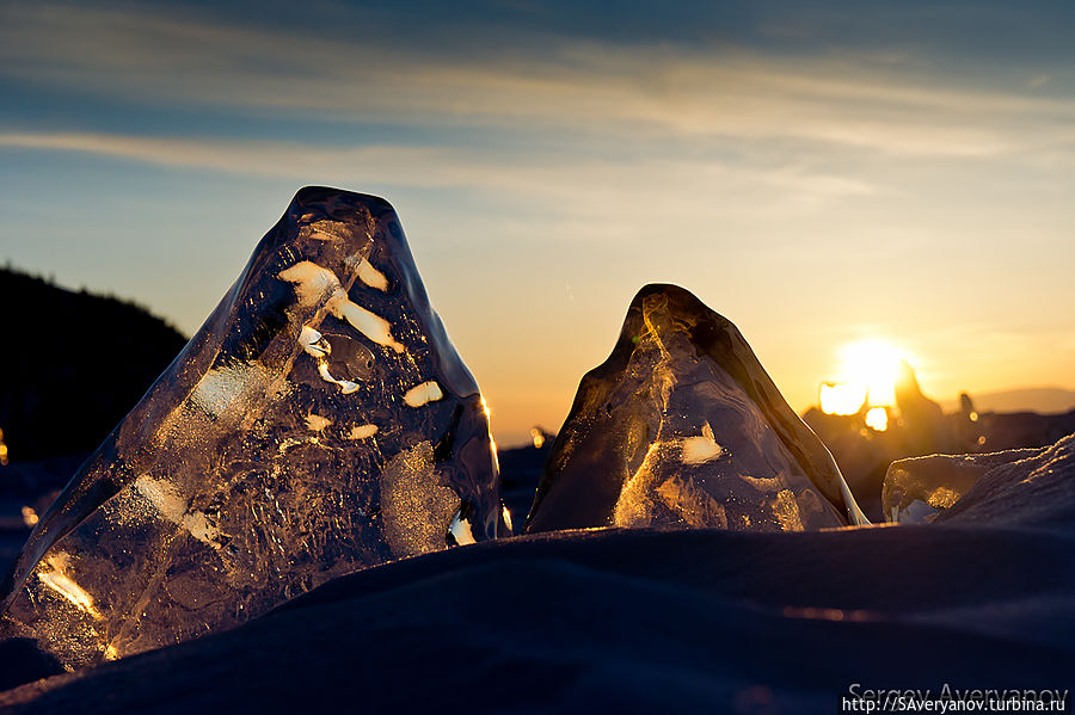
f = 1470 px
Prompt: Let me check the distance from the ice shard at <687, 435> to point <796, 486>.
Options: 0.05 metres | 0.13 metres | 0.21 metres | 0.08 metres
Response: 0.13 metres

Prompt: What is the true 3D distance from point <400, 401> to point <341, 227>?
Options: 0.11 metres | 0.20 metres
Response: 0.20 metres

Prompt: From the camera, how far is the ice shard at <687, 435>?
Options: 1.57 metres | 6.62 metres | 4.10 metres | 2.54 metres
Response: 1.57 metres

